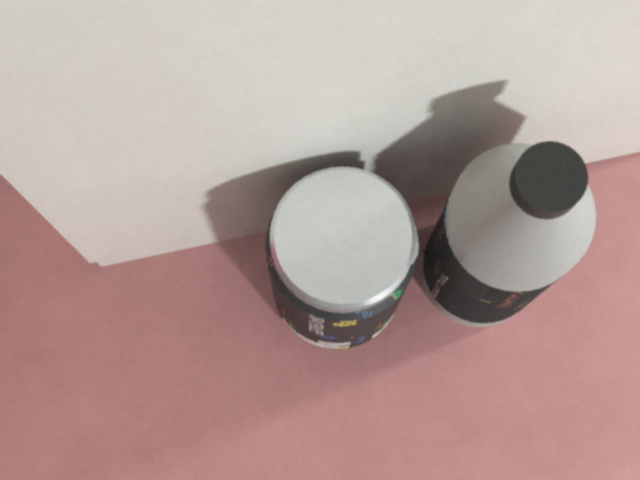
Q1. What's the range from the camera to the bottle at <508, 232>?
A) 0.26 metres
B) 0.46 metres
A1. B

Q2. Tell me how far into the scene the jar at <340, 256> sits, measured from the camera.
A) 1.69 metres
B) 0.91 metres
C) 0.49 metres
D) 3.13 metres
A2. C

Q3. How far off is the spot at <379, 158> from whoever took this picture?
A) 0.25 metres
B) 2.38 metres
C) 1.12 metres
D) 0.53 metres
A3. D

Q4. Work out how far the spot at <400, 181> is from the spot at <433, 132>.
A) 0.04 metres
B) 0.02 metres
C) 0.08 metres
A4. C

